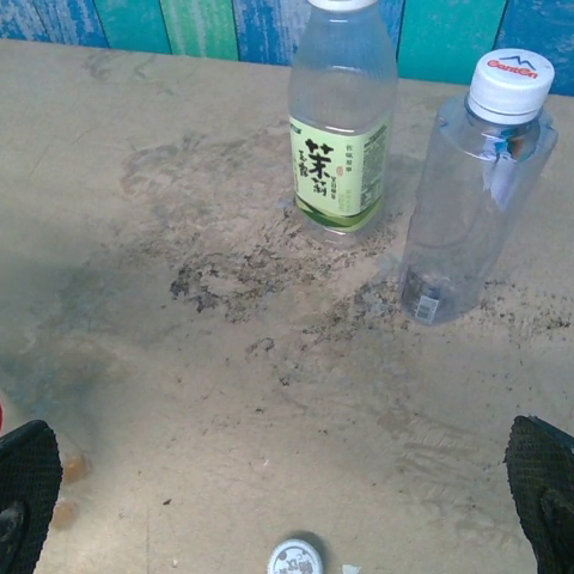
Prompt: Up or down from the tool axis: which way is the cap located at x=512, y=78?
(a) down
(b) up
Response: (b) up

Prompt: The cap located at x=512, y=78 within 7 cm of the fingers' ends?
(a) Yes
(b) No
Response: (b) No

